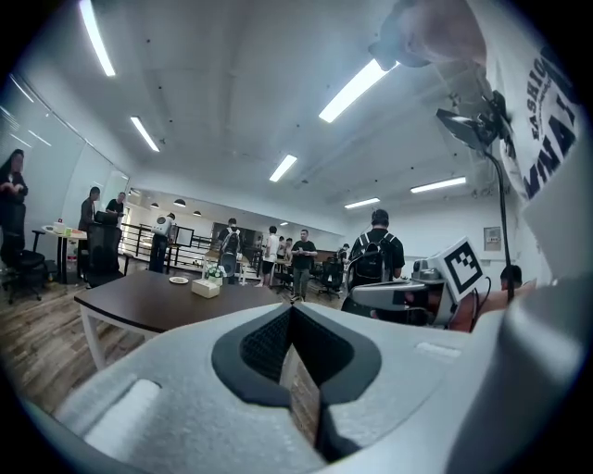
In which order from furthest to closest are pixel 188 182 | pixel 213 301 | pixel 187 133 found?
pixel 188 182, pixel 187 133, pixel 213 301

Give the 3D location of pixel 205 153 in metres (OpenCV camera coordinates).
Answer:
(-2.742, -2.526, 3.520)

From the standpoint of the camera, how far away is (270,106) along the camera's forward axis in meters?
2.11

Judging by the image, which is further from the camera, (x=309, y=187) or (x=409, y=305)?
(x=309, y=187)

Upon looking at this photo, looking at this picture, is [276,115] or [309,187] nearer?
[276,115]

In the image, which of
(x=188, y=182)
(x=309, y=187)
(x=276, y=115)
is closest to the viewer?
(x=276, y=115)

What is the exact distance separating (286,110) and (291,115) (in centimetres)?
13.4

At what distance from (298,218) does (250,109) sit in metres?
3.60

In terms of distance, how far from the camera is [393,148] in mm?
2338

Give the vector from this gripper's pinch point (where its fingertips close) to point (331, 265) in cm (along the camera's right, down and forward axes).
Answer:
(99.3, 77.1, 359.1)

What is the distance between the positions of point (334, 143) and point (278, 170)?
142.3 centimetres

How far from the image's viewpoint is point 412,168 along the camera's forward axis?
263.0 cm

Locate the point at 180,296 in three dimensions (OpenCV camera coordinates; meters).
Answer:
(-0.734, 0.397, 0.710)

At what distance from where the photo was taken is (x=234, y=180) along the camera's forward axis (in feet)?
13.37

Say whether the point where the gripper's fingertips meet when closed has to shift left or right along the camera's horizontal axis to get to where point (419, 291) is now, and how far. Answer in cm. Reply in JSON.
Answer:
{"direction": "right", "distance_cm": 13.9}

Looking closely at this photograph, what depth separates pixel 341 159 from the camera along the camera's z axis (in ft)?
10.37

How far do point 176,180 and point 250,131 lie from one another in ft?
8.76

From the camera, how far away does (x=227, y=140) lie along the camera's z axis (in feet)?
10.10

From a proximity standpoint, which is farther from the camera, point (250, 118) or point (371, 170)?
point (371, 170)

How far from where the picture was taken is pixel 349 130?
7.566 ft

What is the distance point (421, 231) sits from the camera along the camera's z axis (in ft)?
10.99

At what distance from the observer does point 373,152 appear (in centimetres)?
262.7

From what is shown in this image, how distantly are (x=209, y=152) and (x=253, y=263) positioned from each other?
14.839ft

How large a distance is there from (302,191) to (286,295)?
144.48 inches

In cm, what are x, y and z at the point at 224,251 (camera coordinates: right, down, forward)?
(-134.4, 31.4, 252.7)

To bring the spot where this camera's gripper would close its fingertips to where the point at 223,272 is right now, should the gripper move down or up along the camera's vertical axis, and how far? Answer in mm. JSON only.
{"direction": "down", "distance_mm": 270}

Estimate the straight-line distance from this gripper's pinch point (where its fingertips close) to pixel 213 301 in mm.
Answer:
961
